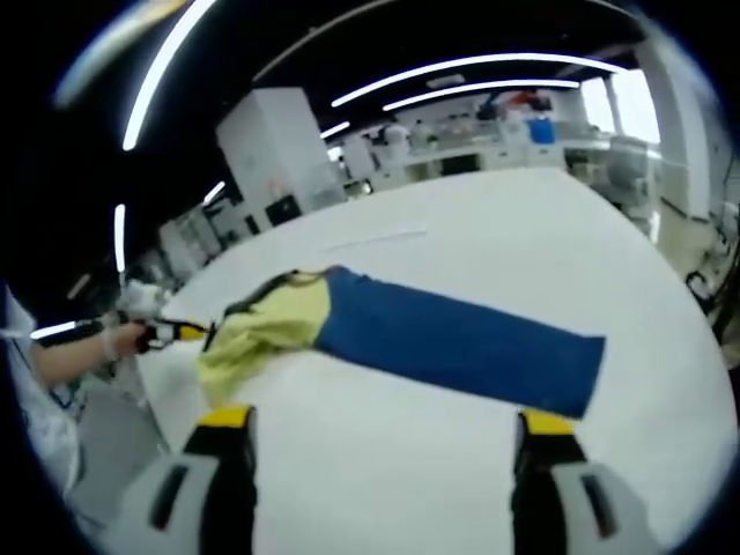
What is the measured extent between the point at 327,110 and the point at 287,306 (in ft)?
18.85

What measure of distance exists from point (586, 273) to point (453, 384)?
23.3cm

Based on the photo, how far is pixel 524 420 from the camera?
80 mm

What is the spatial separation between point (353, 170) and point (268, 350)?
2.55 metres

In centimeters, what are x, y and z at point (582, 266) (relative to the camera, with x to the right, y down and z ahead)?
(27.2, -4.4, 24.3)

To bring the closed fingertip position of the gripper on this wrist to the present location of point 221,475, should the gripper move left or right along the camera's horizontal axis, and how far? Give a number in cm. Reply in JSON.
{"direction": "left", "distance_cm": 6.3}

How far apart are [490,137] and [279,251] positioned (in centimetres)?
555.2

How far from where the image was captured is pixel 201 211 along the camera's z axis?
185.64 inches

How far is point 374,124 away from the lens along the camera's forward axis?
5.18 metres

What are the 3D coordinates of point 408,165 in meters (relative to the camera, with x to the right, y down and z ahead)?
(0.293, -1.390, 2.254)

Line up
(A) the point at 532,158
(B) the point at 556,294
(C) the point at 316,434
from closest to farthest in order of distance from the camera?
(C) the point at 316,434
(B) the point at 556,294
(A) the point at 532,158

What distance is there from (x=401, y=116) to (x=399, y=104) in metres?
0.36

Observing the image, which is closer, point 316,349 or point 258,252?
point 316,349

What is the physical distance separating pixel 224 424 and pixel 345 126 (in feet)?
22.61

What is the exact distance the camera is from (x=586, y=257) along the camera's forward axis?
251 millimetres

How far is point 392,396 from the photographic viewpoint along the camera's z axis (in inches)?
8.29

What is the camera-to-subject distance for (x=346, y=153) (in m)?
2.27

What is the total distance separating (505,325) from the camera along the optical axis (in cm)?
22.5

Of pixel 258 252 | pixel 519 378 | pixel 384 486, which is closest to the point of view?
pixel 384 486

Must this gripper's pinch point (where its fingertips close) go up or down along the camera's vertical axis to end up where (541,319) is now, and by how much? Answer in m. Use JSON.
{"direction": "up", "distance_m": 0.034}

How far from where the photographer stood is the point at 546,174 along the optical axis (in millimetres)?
617

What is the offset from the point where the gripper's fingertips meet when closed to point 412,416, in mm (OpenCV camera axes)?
(15, 44, 59)

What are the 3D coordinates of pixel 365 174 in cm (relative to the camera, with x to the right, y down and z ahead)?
(-15.9, -135.0, 237.3)

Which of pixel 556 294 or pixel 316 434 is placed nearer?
pixel 316 434

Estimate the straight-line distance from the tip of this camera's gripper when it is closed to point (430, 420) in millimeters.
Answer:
73

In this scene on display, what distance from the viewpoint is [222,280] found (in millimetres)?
871

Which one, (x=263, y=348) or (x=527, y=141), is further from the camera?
(x=527, y=141)
